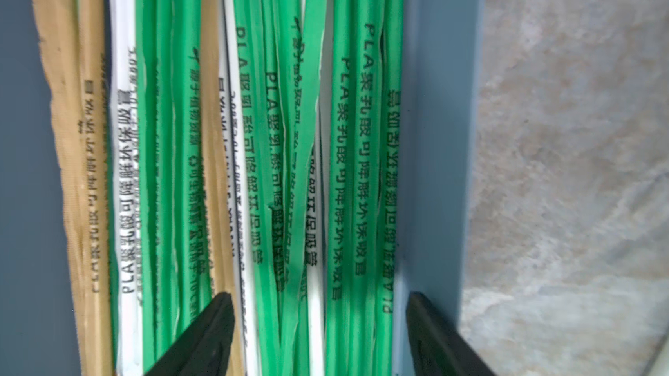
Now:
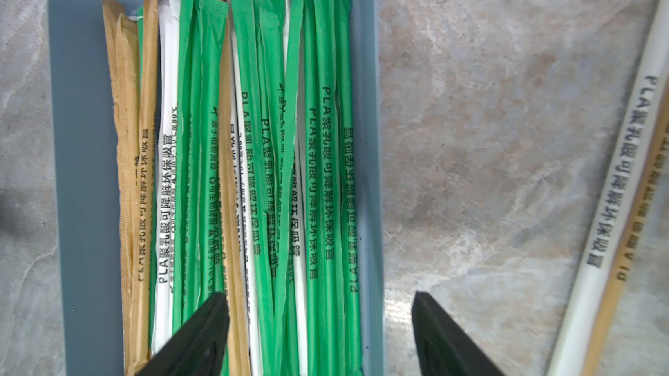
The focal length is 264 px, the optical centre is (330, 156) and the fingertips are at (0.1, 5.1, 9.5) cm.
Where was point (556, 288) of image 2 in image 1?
[654, 316]
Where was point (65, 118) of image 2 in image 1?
out of view
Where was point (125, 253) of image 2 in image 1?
[73, 252]
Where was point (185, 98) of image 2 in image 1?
[148, 33]
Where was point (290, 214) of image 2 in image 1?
[305, 211]
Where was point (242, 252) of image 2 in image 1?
[236, 258]
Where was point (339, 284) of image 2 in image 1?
[369, 304]
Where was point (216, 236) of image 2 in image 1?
[200, 237]
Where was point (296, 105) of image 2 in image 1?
[320, 52]
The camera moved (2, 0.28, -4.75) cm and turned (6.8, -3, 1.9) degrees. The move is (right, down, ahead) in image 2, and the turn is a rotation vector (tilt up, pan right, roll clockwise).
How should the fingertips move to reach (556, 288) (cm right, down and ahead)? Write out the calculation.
In image 1: (654, 316)
Lens distortion: small
Corrected for the turn = (654, 316) rotated by (-6.8, 3, -1.9) degrees = (729, 364)
Parallax in x = 729 - 556 = 173 px
Pixels from centre = 729 - 330 = 399 px
Depth = (focal length × move right - pixels from centre × move ahead) / parallax = (264 × 2 - 399 × (-4.75)) / 173 = (528 - (-1895.25)) / 173 = 2423.25 / 173 = 14.0 cm
Right of the camera ≈ 12.0 cm
Down from the camera ≈ 6.5 cm
Offset = (right, down, depth) - fingertips = (12.0, 6.5, 14.0) - (0.1, 5.1, 9.5) = (11.9, 1.4, 4.5) cm
Between the fingers? no
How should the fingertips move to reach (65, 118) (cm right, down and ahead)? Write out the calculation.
In image 1: out of view, so can't triangulate
Depth by eye ≈ 15.9 cm
Right of the camera = (x - centre x) × depth / focal length = (65 - 330) × 15.9 / 264 = -16.0 cm
Down from the camera = (y - centre y) × depth / focal length = (118 - 156) × 15.9 / 264 = -2.3 cm
Offset = (right, down, depth) - fingertips = (-16.0, -2.3, 15.9) - (0.1, 5.1, 9.5) = (-16.1, -7.4, 6.4) cm
Between the fingers? no
